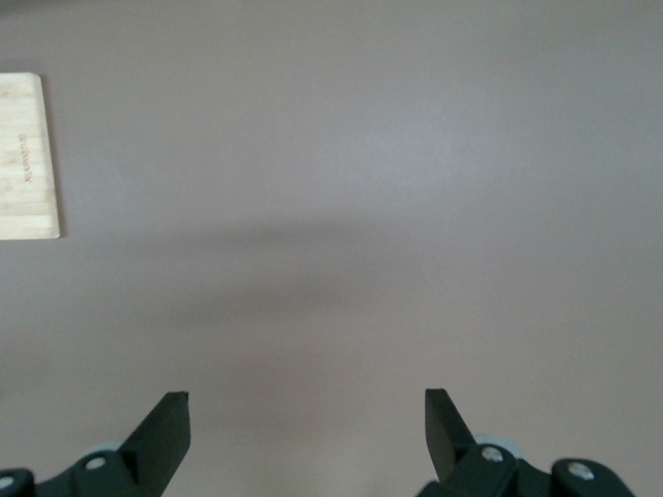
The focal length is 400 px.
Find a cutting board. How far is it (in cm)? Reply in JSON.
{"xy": [28, 206], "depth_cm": 60.4}
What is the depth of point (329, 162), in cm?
59.0
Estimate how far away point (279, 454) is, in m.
0.664
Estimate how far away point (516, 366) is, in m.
0.623
